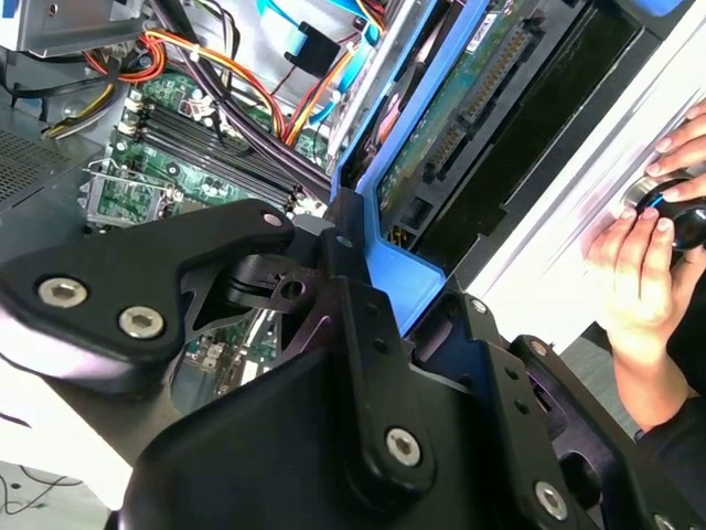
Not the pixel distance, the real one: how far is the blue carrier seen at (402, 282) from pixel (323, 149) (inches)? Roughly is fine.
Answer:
10 inches
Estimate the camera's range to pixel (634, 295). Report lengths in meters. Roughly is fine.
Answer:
0.40 meters
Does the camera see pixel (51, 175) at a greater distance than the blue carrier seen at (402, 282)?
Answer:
yes
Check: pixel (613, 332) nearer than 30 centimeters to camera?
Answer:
no
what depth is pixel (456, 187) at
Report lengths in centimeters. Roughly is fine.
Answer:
13 centimeters
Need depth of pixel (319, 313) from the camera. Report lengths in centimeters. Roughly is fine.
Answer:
10 centimeters
